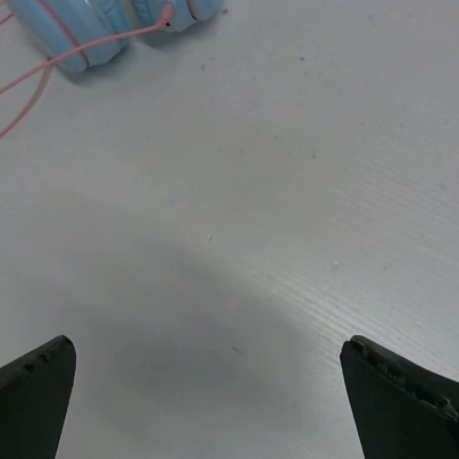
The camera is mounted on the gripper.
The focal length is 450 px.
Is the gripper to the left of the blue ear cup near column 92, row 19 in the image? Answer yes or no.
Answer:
no
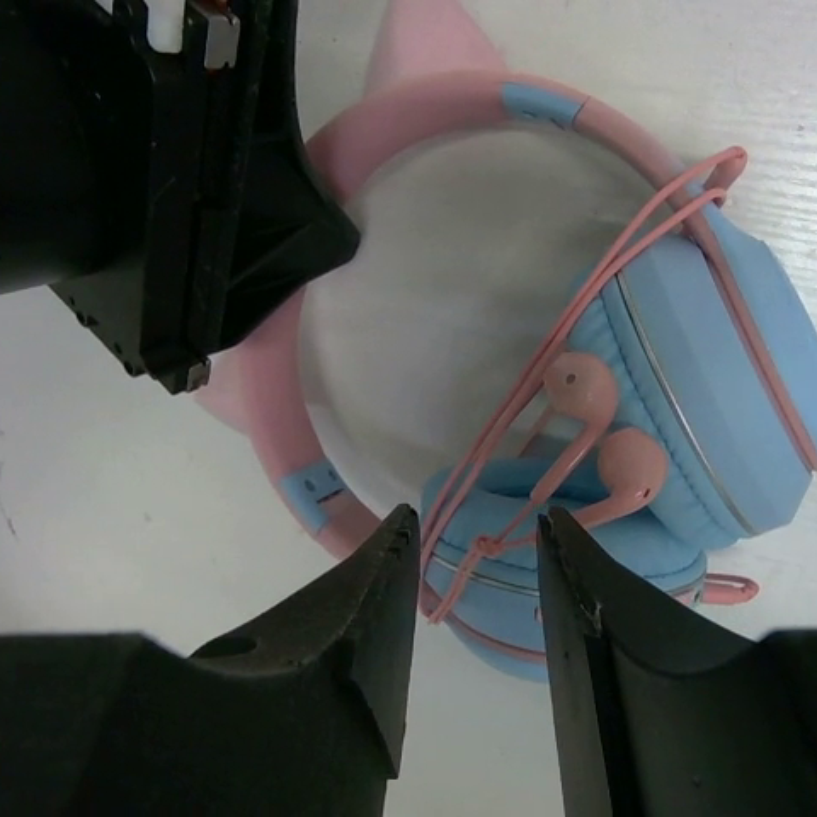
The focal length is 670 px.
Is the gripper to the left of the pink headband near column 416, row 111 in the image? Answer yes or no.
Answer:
no
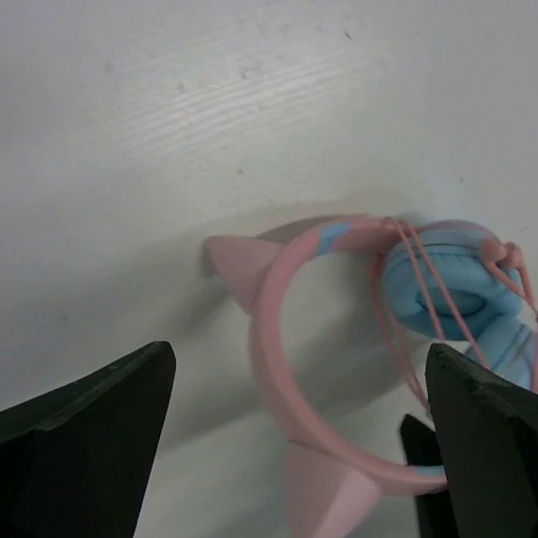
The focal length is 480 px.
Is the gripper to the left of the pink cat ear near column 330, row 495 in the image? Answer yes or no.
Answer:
yes
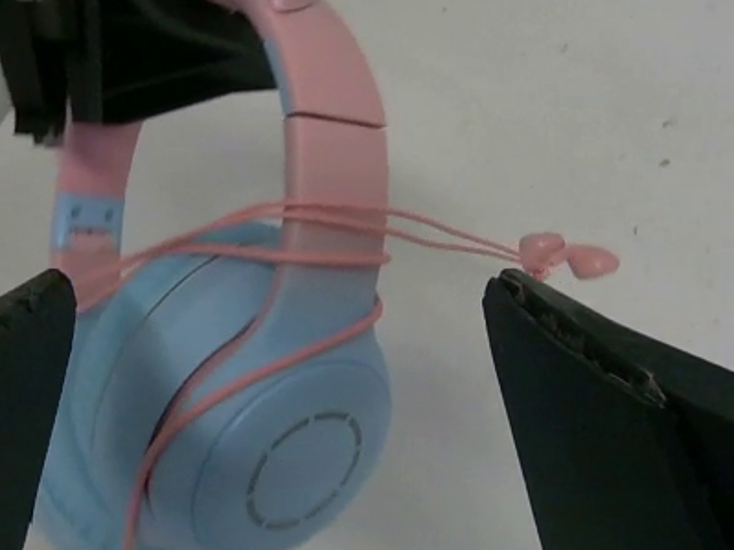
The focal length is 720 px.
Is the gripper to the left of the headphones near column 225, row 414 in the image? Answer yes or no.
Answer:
no
